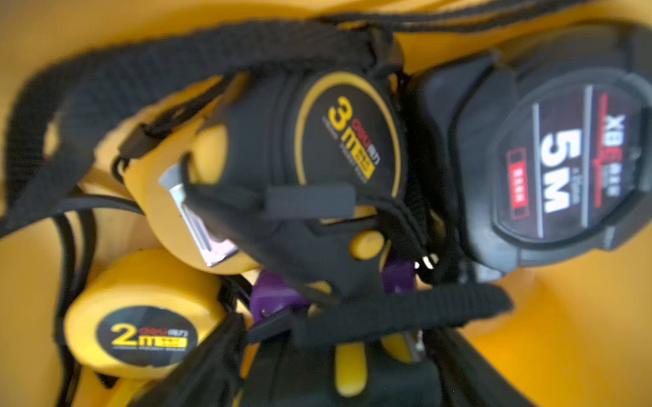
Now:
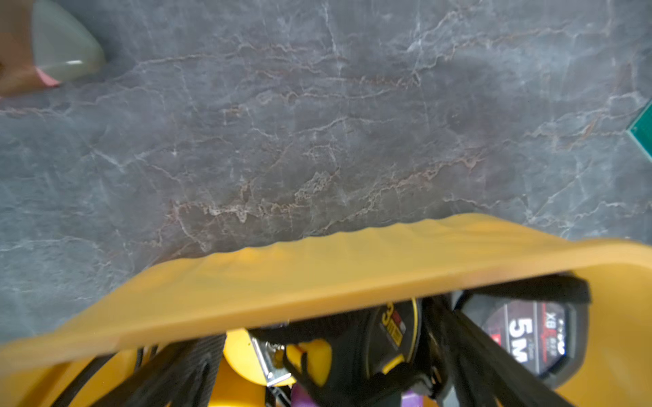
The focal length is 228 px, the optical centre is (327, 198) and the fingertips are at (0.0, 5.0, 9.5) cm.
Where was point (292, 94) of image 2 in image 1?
out of view
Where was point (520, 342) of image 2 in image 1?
[558, 175]
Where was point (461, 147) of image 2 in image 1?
out of view
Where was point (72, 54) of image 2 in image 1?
out of view
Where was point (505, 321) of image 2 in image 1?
[533, 138]
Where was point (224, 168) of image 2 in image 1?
out of view
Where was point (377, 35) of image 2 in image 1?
out of view
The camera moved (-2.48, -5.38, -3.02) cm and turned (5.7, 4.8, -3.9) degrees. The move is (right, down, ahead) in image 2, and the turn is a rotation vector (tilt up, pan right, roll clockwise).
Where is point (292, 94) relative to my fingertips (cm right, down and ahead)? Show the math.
Same point in image 1: out of view, so can't triangulate
Estimated depth ≈ 10.5 cm
Right of the camera ≈ -1.6 cm
Down from the camera ≈ -4.5 cm
From the fingertips = (right, down, depth) − fingertips = (-1.6, -4.5, 10.5) − (0.0, 5.0, 9.5) = (-1.6, -9.5, 1.0) cm
Between the fingers? no
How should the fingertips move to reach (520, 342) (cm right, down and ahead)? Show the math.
Same point in image 1: (558, 175)
Lens distortion: small
With the camera's turn undone = (558, 175) rotated by (-5.7, -4.8, 3.9) degrees = (522, 213)
Parallax in y = 213 − 342 = -129 px
Pixels from centre = 213 − 198 = 15 px
Depth = (focal length × move down − pixels from centre × move ahead) ÷ parallax = (228 × (-5.38) − 15 × (-3.02)) ÷ (-129) = (-1226.64 − (-45.3)) ÷ (-129) = -1181.34 ÷ (-129) = 9.2 cm
Right of the camera ≈ 7.8 cm
Down from the camera ≈ 5.4 cm
From the fingertips = (right, down, depth) − fingertips = (7.8, 5.4, 9.2) − (0.0, 5.0, 9.5) = (7.8, 0.4, -0.3) cm
Between the fingers? no
